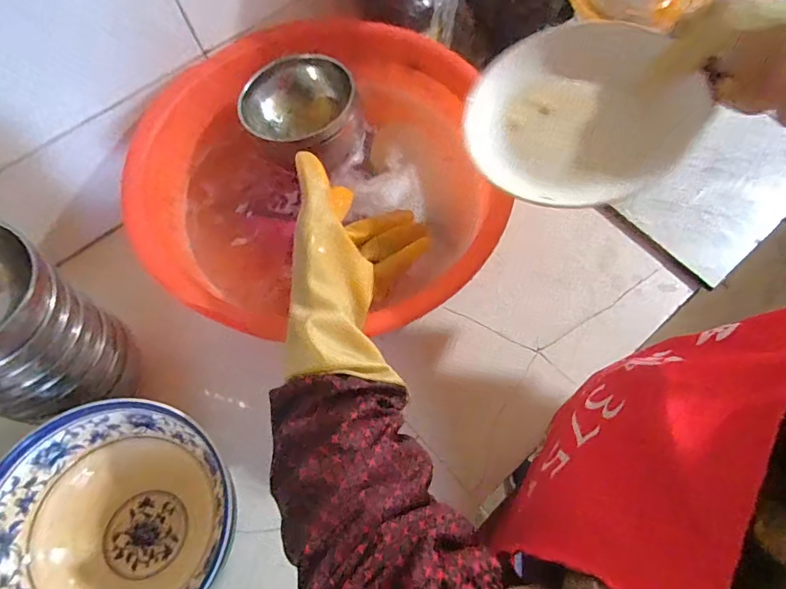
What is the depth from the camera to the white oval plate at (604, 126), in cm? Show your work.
Edge pixels: (463, 115), (713, 115)
True size across the view ≈ 22.2 cm
Apparent size = 713 - 463 = 250 px
Focal length ≈ 470 px
Depth = focal length * true size / apparent size = 470 * 22.2 / 250 = 41.7 cm
